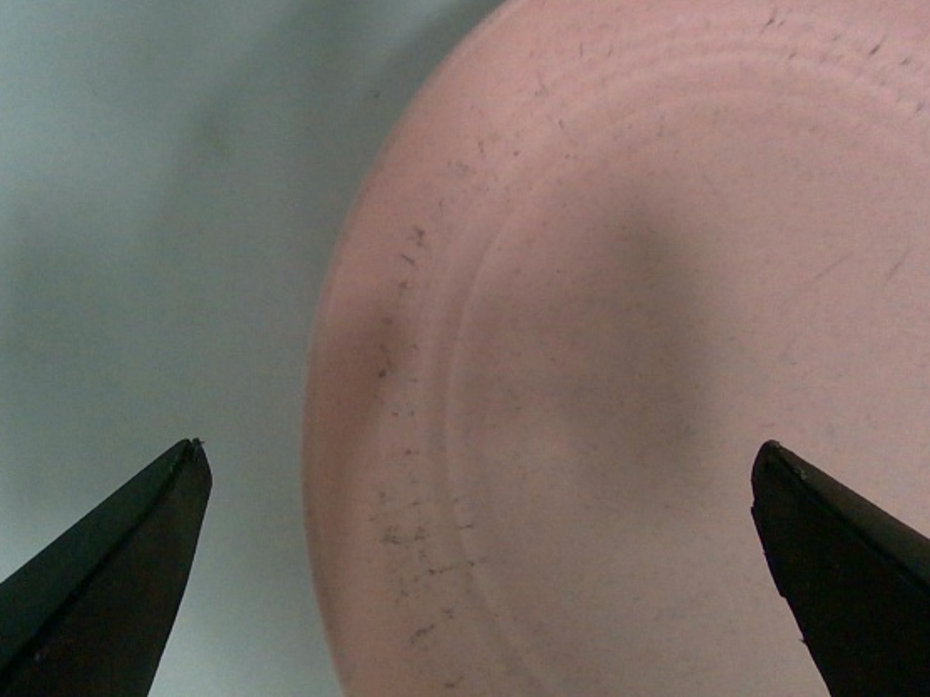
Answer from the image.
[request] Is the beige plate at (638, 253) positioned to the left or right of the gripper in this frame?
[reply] right
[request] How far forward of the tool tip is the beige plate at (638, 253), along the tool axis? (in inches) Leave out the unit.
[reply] 2.4
